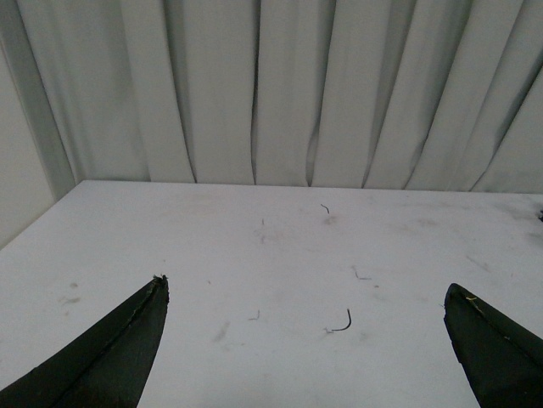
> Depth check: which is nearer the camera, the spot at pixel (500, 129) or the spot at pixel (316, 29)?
Comparing the spot at pixel (500, 129) and the spot at pixel (316, 29), the smaller distance from the camera belongs to the spot at pixel (316, 29).
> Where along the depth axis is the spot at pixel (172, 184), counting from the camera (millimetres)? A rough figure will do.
From the viewpoint of this photo, the spot at pixel (172, 184) is 708 mm away.
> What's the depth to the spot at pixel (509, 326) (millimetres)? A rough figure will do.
The z-distance from the camera to the spot at pixel (509, 326) is 80 mm.
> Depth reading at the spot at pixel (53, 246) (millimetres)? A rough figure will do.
Looking through the camera, the spot at pixel (53, 246) is about 528 mm away.
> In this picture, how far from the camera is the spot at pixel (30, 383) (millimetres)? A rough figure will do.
The camera sees the spot at pixel (30, 383) at a depth of 61 mm.
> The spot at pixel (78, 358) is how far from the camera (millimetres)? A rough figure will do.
The camera is separated from the spot at pixel (78, 358) by 67 mm.
